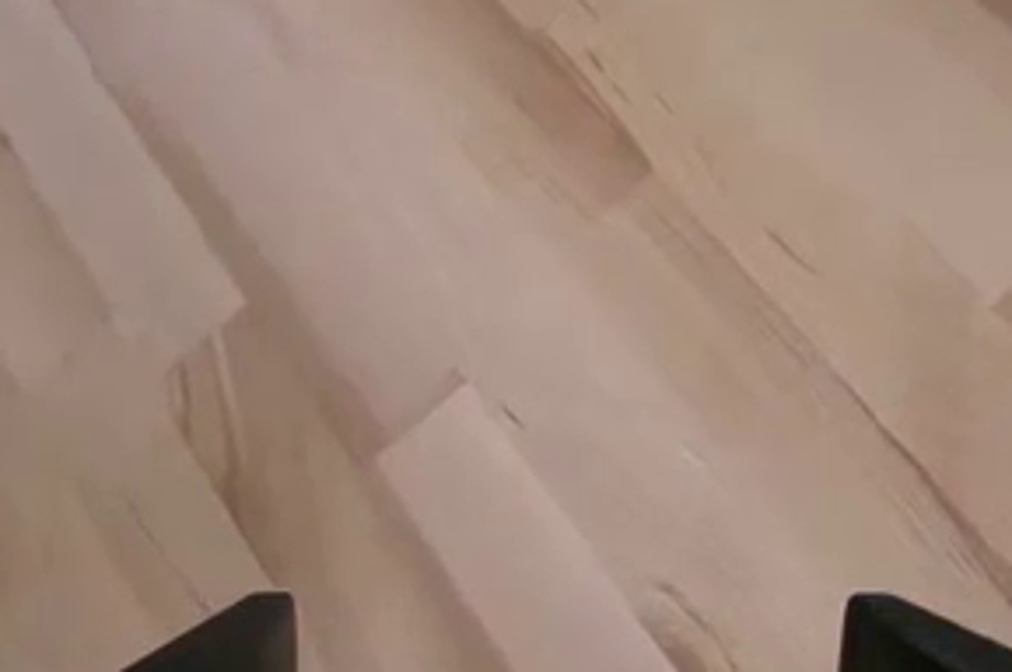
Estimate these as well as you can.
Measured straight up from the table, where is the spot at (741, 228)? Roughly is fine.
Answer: 0 centimetres
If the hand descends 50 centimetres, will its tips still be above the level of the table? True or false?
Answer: false
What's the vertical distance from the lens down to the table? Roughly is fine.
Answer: 35 centimetres
